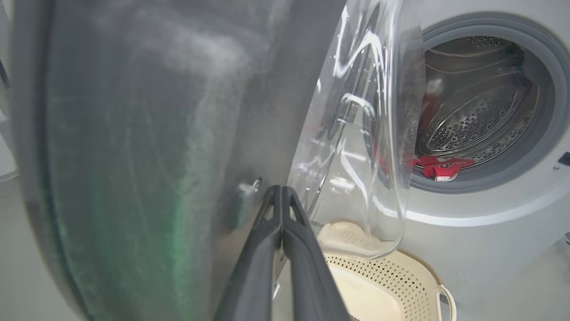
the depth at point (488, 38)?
Around 34.6 cm.
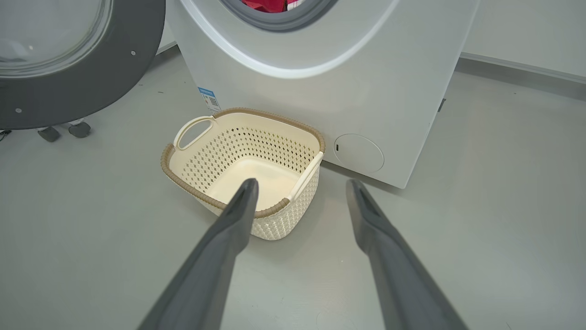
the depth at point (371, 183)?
Around 52.6 cm.
